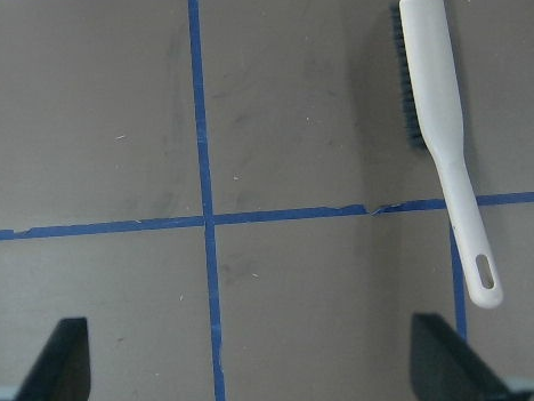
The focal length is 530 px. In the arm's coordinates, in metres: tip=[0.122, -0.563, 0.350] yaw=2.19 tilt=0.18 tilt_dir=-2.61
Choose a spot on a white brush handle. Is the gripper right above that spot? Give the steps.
White brush handle: pixel (435, 87)
Going straight down, the gripper lands at: (219, 225)
Offset right in the image ≈ 0.189 m
Offset up in the image ≈ 0.121 m
Image right, in the arm's axes = (cos(yaw), sin(yaw)) = (cos(2.19), sin(2.19)) = (-0.580, 0.814)
Image up, in the arm's axes = (-sin(yaw), cos(yaw)) = (-0.814, -0.580)
Move = offset right × image right + offset up × image up = 0.189 × (-0.580, 0.814) + 0.121 × (-0.814, -0.580) = (-0.208, 0.084) m
Goal = tip + move = (0.122, -0.563) + (-0.208, 0.084) = (-0.086, -0.479) m
Length of the move = √((-0.208)² + 0.084²) = 0.224 m
Lined up (within 0.02 m)? 0.224 ≥ 0.02, so no
